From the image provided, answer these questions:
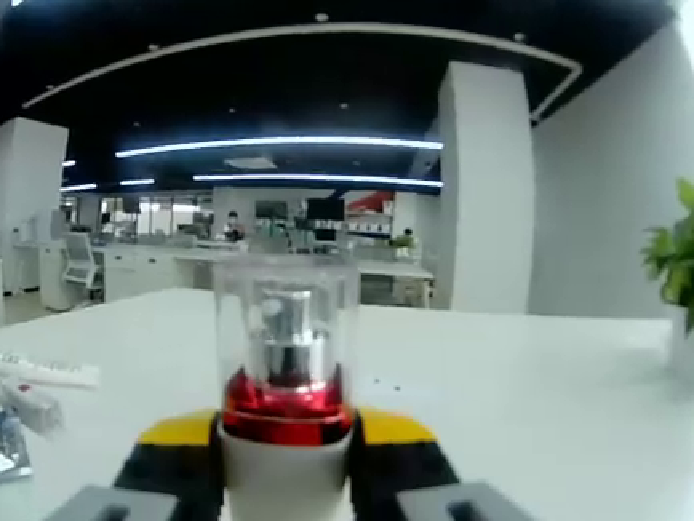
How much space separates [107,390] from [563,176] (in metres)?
3.69

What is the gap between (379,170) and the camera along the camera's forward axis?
15.775ft

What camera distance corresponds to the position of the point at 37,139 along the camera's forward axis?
9.532 ft

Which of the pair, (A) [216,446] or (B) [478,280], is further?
(B) [478,280]

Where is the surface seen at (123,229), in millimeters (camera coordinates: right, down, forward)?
(-3298, -494, 4214)

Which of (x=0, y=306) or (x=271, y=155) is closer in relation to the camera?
(x=0, y=306)

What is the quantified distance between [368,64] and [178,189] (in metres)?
3.25

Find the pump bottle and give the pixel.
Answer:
[285,416]

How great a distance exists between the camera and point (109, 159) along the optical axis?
13.607 feet

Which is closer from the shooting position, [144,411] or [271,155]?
[144,411]

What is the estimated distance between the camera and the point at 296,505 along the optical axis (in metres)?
0.08

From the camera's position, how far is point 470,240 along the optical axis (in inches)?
98.37

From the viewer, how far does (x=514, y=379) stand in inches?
18.02

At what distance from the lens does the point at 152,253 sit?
2524 mm

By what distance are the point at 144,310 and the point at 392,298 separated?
7.991ft

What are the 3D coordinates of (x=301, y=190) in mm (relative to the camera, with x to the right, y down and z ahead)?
(-664, -1044, 4931)

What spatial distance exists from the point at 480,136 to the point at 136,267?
3035mm

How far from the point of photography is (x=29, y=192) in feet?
9.46
